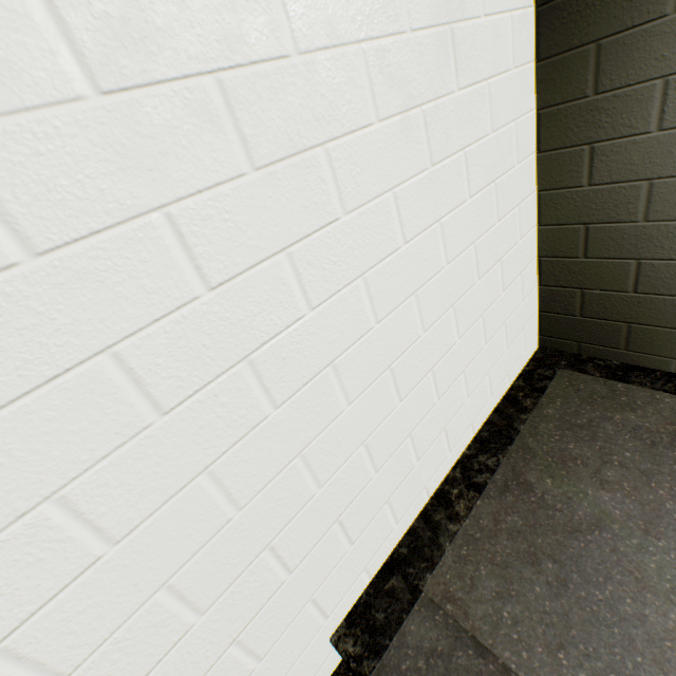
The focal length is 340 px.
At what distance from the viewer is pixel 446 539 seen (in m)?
1.33

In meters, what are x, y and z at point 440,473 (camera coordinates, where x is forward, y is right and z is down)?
(1.52, 0.46, 0.61)

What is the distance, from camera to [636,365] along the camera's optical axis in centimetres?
172

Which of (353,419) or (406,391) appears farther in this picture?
(406,391)

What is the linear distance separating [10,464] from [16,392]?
0.12 m

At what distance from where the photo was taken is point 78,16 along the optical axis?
48 cm

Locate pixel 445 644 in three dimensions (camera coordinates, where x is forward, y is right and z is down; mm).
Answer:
(1082, 343, 982)

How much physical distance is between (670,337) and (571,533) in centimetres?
104

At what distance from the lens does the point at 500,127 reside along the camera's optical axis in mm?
1276

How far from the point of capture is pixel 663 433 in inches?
55.5

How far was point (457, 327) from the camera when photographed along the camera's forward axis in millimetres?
1364

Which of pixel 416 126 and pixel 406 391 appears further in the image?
pixel 406 391

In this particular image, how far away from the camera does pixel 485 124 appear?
121 cm

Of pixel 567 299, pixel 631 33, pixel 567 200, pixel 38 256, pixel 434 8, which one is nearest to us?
pixel 38 256

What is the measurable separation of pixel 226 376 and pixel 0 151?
0.48 m

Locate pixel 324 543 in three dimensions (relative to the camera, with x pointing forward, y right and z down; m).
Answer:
(1.07, -0.04, 0.65)

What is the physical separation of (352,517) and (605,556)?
0.86m

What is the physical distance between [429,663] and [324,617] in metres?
0.35

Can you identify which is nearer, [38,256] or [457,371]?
[38,256]

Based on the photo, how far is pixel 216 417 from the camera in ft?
2.42

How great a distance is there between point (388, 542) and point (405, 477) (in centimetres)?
27

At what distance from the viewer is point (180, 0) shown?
0.55 metres

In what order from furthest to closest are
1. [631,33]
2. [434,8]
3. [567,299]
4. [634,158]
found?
[567,299] → [634,158] → [631,33] → [434,8]
